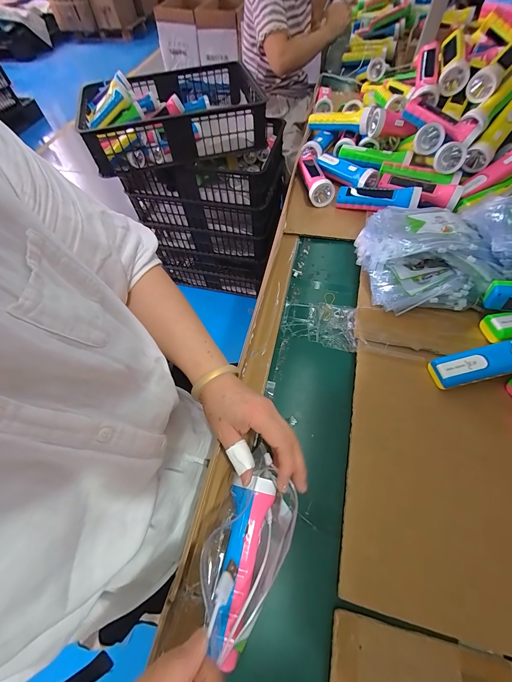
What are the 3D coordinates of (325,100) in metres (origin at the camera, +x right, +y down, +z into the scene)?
(0.207, -0.713, 0.794)

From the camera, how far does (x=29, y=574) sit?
0.566ft

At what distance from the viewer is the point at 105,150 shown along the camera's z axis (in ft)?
2.732

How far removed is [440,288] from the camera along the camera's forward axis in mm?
426

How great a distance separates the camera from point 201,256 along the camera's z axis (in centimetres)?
125.8

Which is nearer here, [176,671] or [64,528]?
[176,671]

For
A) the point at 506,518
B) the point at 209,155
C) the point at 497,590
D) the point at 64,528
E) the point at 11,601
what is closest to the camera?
the point at 11,601

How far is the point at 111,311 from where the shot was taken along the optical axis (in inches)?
10.56

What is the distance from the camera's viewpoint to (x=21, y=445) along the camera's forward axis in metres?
0.175

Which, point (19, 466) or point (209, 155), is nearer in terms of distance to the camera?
point (19, 466)

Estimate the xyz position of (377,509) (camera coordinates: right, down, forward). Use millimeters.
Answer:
(144, 200, 318)

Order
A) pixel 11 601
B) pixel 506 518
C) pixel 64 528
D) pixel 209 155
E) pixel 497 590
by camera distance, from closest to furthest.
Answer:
1. pixel 11 601
2. pixel 64 528
3. pixel 497 590
4. pixel 506 518
5. pixel 209 155

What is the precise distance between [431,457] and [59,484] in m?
0.397

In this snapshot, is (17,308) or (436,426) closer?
(17,308)

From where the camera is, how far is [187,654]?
0.564ft

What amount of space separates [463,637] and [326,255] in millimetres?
554

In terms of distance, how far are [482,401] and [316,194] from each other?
1.686ft

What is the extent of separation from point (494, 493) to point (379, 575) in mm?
173

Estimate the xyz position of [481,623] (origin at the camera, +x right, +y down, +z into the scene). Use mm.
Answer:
(227, 285, 270)

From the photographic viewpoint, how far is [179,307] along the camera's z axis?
36.7 cm

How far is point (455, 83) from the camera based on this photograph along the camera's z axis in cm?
53.0

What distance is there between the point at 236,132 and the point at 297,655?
46.03 inches

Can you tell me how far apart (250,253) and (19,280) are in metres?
1.056
